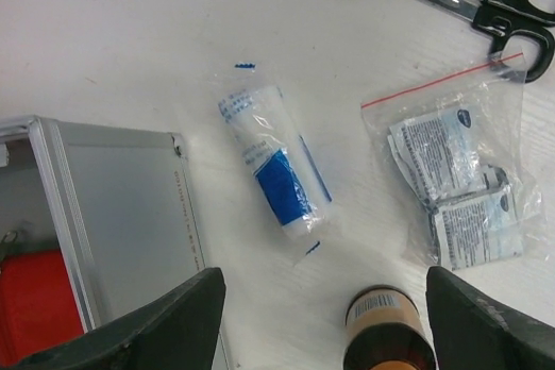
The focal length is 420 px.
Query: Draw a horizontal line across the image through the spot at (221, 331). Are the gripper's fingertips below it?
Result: no
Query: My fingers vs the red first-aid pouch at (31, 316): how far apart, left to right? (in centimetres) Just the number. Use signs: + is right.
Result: -16.4
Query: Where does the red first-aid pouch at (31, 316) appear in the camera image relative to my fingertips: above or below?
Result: below
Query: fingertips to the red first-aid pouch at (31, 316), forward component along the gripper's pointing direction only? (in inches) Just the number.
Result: 1.1
